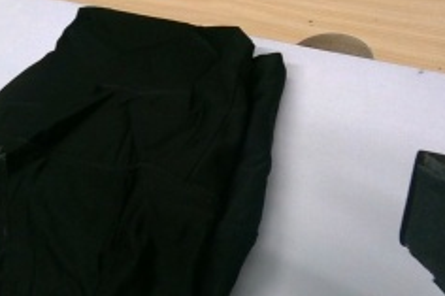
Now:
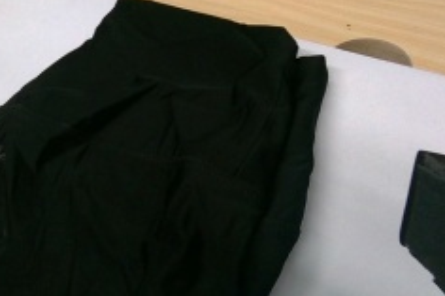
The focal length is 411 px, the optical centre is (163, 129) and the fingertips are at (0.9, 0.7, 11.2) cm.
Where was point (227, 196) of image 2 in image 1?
[180, 202]
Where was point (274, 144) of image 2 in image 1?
[230, 145]
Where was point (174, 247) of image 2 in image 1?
[127, 258]
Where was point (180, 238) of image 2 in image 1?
[133, 248]
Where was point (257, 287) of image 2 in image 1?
[214, 294]
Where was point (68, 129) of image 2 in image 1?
[25, 143]
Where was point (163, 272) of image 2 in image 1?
[115, 284]
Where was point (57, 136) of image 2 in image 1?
[14, 152]
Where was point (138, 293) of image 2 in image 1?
out of view
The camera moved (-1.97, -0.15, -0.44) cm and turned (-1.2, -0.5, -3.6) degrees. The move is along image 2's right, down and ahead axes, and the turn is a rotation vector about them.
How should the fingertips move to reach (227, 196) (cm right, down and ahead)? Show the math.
In image 1: (180, 202)
Lens distortion: small
With the camera's turn undone = (180, 202) rotated by (1.2, 0.5, 3.6) degrees = (179, 194)
Parallax in x = 179 - 227 = -48 px
Pixels from centre = 179 - 163 = 16 px
Depth = (focal length · move right - pixels from centre · move ahead) / parallax = (411 · (-1.97) - 16 · (-0.44)) / (-48) = (-809.67 - (-7.04)) / (-48) = -802.63 / (-48) = 16.7 cm
Right of the camera = (x - centre x) · depth / focal length = (227 - 163) · 16.7 / 411 = 2.6 cm
Down from the camera = (y - centre y) · depth / focal length = (196 - 129) · 16.7 / 411 = 2.7 cm
Offset = (right, down, depth) - fingertips = (2.6, 2.7, 16.7) - (0.9, 0.7, 11.2) = (1.7, 2.0, 5.5) cm
Between the fingers? no
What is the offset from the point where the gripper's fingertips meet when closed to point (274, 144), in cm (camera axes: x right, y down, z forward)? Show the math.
In image 1: (230, 145)
Lens distortion: small
With the camera's turn undone = (230, 145) rotated by (1.2, 0.5, 3.6) degrees = (233, 141)
Parallax in x = 233 - 274 = -41 px
Pixels from centre = 233 - 163 = 70 px
Depth = (focal length · move right - pixels from centre · move ahead) / parallax = (411 · (-1.97) - 70 · (-0.44)) / (-41) = (-809.67 - (-30.8)) / (-41) = -778.87 / (-41) = 19.0 cm
Right of the camera = (x - centre x) · depth / focal length = (274 - 163) · 19.0 / 411 = 5.1 cm
Down from the camera = (y - centre y) · depth / focal length = (144 - 129) · 19.0 / 411 = 0.7 cm
Offset = (right, down, depth) - fingertips = (5.1, 0.7, 19.0) - (0.9, 0.7, 11.2) = (4.2, 0.0, 7.8) cm
Between the fingers? no
